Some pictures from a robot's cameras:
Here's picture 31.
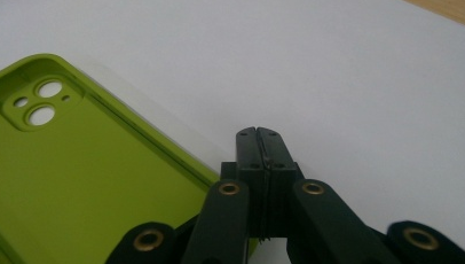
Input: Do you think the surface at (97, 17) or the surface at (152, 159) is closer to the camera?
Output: the surface at (152, 159)
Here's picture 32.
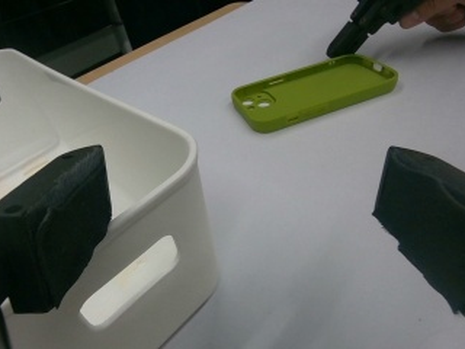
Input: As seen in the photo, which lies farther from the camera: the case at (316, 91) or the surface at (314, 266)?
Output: the case at (316, 91)
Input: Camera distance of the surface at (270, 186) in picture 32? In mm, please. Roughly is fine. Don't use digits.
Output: two hundred thirty-five millimetres
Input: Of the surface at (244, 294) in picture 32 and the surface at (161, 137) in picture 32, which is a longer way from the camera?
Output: the surface at (244, 294) in picture 32
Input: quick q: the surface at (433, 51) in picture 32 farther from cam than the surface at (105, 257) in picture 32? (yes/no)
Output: yes
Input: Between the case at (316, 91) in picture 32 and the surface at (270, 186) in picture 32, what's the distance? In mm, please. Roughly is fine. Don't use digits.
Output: one hundred forty-one millimetres
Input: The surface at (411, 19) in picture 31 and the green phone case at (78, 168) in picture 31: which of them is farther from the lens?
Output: the surface at (411, 19) in picture 31
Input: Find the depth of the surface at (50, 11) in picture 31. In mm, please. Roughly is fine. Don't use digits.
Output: one hundred eighty millimetres
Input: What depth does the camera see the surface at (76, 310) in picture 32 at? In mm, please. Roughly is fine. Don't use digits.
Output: ninety-five millimetres
